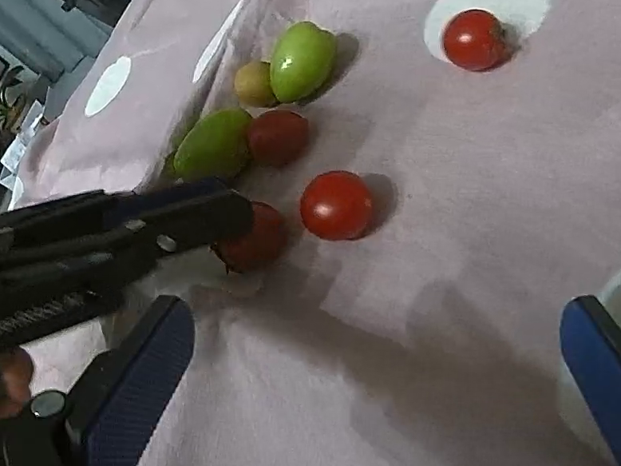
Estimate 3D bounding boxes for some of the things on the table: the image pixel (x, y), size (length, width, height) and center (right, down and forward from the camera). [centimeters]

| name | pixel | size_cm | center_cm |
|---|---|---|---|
| red cherry tomato | [338, 205] | [2.7, 2.4, 2.0] | [1.2, -0.9, 19.7] |
| red cherry tomato | [473, 40] | [2.7, 2.0, 1.9] | [7.1, -8.0, 19.0] |

